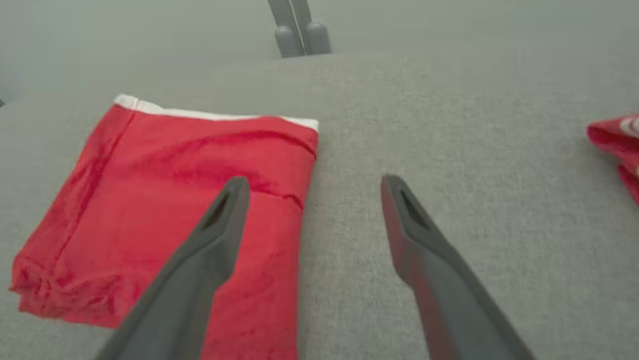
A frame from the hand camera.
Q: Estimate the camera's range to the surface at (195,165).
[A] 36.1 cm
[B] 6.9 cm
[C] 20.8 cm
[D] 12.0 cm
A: [C] 20.8 cm
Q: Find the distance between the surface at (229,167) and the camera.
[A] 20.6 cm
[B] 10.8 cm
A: [A] 20.6 cm
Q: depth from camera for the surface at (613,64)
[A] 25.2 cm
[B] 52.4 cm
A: [A] 25.2 cm
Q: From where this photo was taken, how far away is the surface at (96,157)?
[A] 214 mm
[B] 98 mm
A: [A] 214 mm
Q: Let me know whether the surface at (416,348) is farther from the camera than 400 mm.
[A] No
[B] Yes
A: [A] No
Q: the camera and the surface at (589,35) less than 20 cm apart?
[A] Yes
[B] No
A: [B] No
